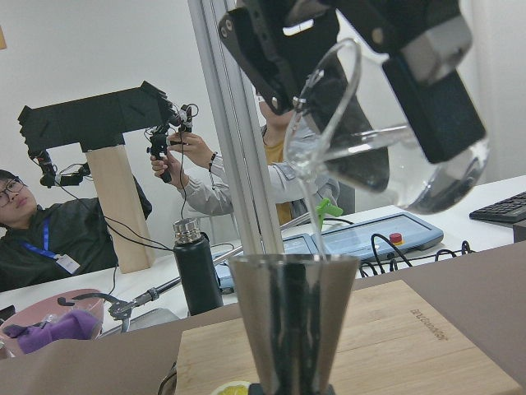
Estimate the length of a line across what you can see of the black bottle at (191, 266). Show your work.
Actual size ~ 6.6 cm
Edges: (178, 269), (212, 262)
Size in the image = sqrt((212 - 178)**2 + (269 - 262)**2) = 35 px
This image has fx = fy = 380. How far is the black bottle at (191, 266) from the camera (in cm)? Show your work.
Depth = focal length * actual size / size in the image = 380 * 6.6 / 35 = 71.7 cm
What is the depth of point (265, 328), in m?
0.122
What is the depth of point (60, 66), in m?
2.262
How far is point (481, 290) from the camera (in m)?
0.520
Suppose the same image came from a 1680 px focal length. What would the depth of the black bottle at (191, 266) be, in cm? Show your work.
Depth = focal length * actual size / size in the image = 1680 * 6.6 / 35 = 316.8 cm
